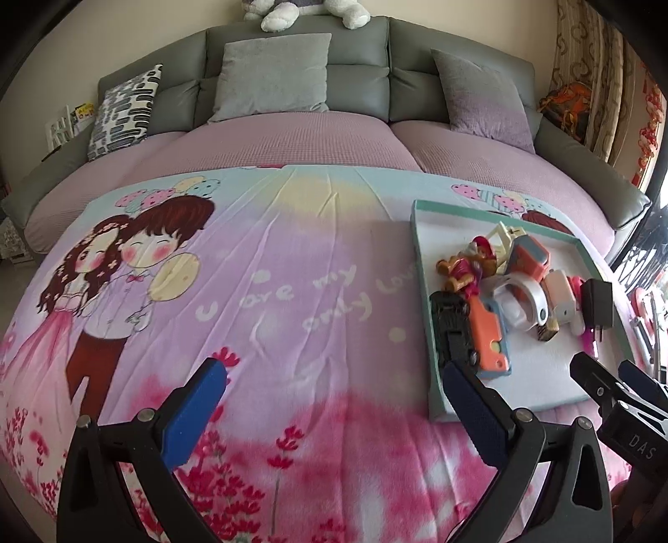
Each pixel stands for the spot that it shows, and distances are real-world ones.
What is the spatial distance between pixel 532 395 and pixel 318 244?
0.250m

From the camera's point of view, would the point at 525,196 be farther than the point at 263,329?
Yes

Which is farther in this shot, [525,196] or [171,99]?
[171,99]

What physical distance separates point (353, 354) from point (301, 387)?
0.151 feet

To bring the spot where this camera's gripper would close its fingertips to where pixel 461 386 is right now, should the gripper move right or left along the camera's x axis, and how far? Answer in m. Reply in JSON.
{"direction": "right", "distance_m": 0.051}

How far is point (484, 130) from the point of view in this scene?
2.099ft

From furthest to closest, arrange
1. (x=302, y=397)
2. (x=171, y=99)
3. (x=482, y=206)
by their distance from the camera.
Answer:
(x=171, y=99), (x=482, y=206), (x=302, y=397)

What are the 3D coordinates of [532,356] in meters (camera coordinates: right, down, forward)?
(0.180, 0.062, 0.174)

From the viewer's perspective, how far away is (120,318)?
0.190 m

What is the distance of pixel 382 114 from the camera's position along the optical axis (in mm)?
792

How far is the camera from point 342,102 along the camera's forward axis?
0.735 metres

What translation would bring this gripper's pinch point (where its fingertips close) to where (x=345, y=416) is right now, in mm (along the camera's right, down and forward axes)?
(9, 50, 24)

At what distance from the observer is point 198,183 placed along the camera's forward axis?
34.8 cm

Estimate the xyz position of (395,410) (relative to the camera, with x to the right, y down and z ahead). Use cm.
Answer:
(4.2, 8.3, 15.6)

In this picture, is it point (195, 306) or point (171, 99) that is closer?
point (195, 306)

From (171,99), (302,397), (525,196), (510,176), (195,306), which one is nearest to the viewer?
(302,397)

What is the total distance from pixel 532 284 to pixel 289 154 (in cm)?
45.2

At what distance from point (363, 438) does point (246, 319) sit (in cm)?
12.9

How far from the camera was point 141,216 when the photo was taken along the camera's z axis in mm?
289

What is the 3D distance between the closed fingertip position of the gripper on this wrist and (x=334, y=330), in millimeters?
68

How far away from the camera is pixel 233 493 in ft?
0.367

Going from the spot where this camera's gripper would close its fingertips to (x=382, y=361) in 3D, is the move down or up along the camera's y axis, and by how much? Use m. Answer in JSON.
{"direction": "down", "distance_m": 0.020}

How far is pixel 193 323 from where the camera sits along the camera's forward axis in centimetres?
19.5

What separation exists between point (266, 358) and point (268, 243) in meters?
0.127

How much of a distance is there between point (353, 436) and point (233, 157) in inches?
20.18

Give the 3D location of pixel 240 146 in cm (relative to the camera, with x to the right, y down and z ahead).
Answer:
(-20.2, -31.0, 47.6)

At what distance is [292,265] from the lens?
24.1cm
